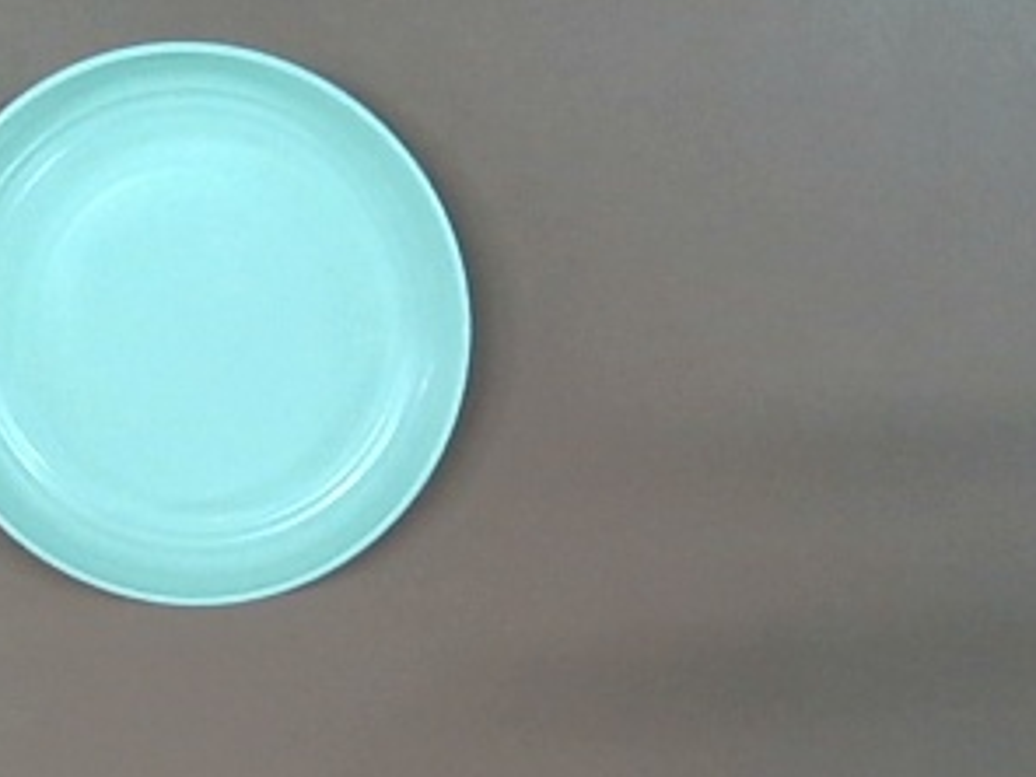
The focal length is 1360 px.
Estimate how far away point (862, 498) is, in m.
0.530
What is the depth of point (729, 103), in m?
0.484
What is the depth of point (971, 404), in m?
0.519
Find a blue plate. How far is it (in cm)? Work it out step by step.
Pixel: (190, 274)
Edge pixels: (190, 43), (190, 603)
Span in the image = 603 - 43 = 560 px
Real span ≈ 19.8 cm
Depth = focal length * real span / span in the image = 1360 * 19.8 / 560 = 48.1 cm
